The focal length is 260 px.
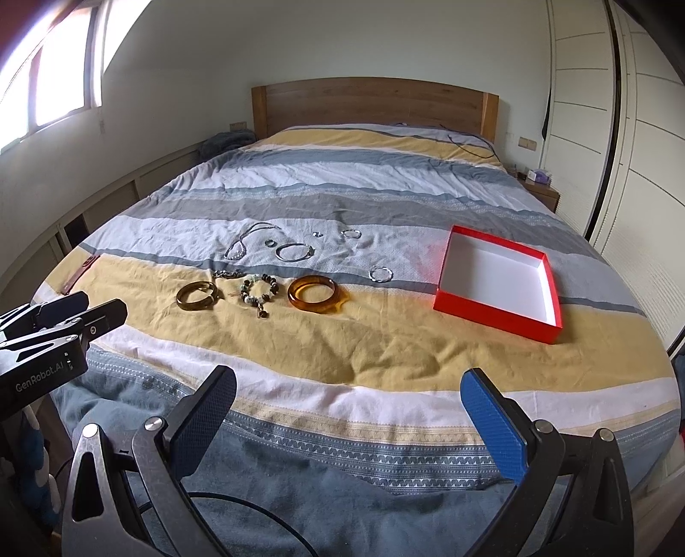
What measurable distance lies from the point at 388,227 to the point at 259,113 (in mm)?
1860

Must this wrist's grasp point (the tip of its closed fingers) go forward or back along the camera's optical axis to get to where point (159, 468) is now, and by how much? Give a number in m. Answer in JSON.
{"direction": "back", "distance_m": 0.087}

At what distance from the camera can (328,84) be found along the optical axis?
147.5cm

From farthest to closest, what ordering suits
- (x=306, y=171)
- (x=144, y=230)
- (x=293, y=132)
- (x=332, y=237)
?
1. (x=293, y=132)
2. (x=306, y=171)
3. (x=144, y=230)
4. (x=332, y=237)

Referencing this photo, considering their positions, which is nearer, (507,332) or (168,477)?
(168,477)

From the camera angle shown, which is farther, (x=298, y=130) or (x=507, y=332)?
(x=298, y=130)

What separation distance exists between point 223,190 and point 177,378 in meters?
0.744

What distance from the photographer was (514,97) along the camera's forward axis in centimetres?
128.7

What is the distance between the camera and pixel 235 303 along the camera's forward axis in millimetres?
368

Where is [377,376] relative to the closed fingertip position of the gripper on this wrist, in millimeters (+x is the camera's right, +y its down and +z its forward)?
(31, 59, 159)

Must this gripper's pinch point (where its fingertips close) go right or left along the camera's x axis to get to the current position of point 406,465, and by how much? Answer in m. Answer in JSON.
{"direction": "right", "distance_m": 0.053}

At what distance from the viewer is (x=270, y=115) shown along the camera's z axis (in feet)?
5.471

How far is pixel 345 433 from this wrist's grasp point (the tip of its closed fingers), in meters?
0.141

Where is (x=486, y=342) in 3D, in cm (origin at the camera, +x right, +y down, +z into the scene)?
(18.1, 6.7, 31.1)

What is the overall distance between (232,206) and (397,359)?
2.058 ft

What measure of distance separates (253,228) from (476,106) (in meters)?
1.840

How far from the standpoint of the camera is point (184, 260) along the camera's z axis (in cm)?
46.3

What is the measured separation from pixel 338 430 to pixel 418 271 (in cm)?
29.3

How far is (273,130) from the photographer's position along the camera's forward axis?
1745mm

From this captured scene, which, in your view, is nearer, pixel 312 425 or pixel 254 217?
pixel 312 425

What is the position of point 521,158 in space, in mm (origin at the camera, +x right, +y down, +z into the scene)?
(1389, -1075, 1593)

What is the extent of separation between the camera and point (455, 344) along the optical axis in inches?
12.37

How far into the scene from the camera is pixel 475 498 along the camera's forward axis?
16.4 centimetres

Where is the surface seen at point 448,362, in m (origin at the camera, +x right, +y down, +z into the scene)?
(0.120, 0.085, 0.295)

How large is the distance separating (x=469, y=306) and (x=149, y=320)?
19.28 inches

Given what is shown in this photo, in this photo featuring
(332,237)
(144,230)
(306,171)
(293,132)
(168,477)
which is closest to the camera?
(168,477)

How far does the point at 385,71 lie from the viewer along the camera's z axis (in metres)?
1.370
